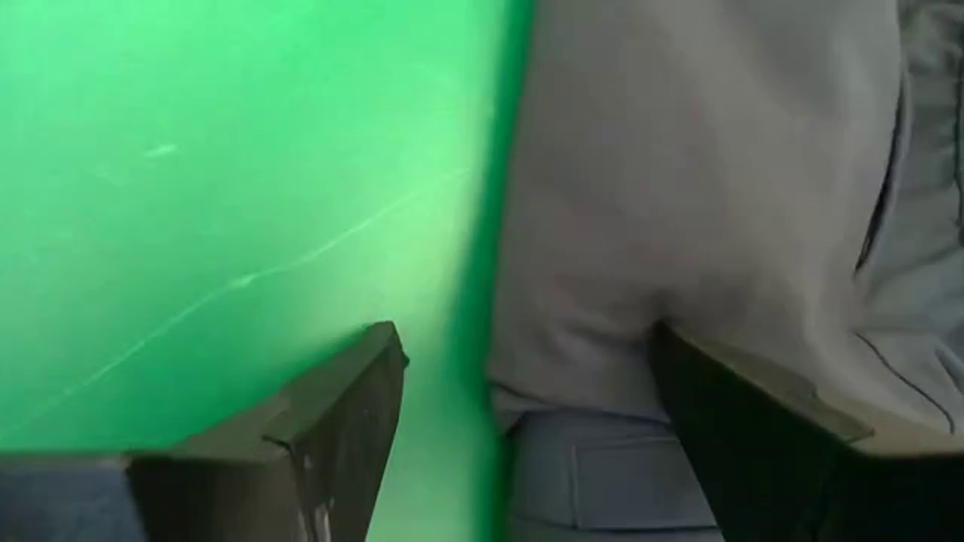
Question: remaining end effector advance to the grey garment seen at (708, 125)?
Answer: 24 mm in the pointing direction.

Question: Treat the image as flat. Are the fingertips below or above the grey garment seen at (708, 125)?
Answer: In the image, the fingertips are below the grey garment seen at (708, 125).

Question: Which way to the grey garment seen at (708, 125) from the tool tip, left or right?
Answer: Hmm, right.

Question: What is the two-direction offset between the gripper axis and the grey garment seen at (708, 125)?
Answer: Move 43 mm right and 48 mm up.

